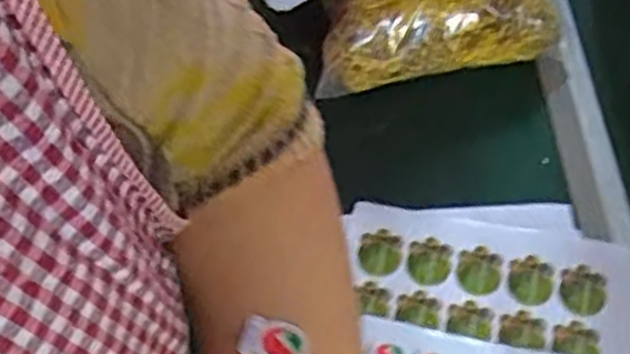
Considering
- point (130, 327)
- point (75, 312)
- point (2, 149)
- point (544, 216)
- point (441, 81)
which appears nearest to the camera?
point (2, 149)

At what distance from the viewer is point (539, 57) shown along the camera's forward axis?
2.144 ft

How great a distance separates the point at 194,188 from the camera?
0.372 m

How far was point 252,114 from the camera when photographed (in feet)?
1.219

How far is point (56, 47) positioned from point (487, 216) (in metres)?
0.414

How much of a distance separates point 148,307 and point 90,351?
0.122ft

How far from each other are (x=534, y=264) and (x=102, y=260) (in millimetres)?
375

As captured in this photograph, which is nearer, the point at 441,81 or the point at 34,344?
the point at 34,344

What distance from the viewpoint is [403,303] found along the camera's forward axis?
0.587 metres

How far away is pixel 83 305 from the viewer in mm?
287

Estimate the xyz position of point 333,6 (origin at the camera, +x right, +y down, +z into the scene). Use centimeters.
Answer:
(1.6, -14.6, 68.5)

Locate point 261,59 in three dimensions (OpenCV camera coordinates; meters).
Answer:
(-0.025, -0.055, 0.377)

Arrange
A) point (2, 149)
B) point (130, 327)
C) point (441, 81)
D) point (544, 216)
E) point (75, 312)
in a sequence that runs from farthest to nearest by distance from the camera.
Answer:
point (441, 81), point (544, 216), point (130, 327), point (75, 312), point (2, 149)

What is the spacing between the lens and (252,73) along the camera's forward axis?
0.371 m

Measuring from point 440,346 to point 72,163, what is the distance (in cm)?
36.4

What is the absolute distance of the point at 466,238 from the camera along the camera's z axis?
0.598m

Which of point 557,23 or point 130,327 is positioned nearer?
point 130,327

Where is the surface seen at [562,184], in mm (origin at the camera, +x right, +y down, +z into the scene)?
(200, 6, 633)

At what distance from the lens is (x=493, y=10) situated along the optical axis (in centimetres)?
62.5

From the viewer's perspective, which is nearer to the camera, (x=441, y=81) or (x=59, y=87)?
(x=59, y=87)

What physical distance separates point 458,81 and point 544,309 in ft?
0.693

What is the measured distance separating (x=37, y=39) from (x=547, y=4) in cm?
49.5

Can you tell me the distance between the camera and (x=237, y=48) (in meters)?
0.360
